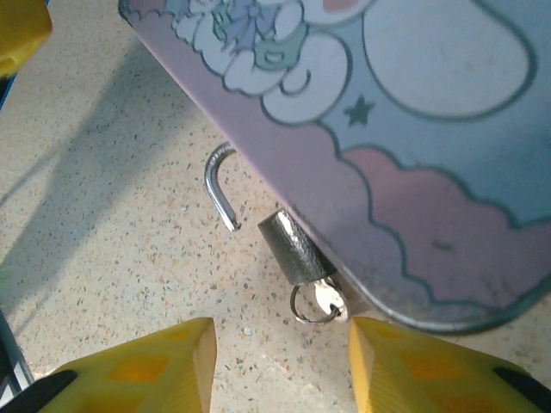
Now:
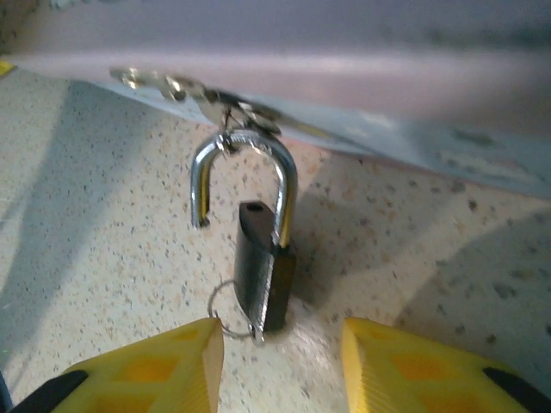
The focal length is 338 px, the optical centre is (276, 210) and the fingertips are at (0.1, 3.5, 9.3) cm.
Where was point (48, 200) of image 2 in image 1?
[88, 152]
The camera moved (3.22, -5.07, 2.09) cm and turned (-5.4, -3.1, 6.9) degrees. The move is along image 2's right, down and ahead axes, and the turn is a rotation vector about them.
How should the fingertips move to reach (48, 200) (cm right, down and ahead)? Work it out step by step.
In image 1: (88, 152)
Lens distortion: small
Corrected for the turn = (88, 152) rotated by (5.4, 3.1, -6.9) degrees = (101, 143)
Shift in y = 143 - 200 = -57 px
Pixels from centre = 143 - 210 = -67 px
Depth = (focal length * move down - pixels from centre * move ahead) / shift = (338 * (-5.07) - (-67) * 2.09) / (-57) = (-1713.66 - (-140.03)) / (-57) = -1573.63 / (-57) = 27.6 cm
Right of the camera ~ -18.9 cm
Down from the camera ~ -0.8 cm
Offset = (right, down, depth) - fingertips = (-18.9, -0.8, 27.6) - (0.1, 3.5, 9.3) = (-19.0, -4.3, 18.3) cm
Between the fingers? no
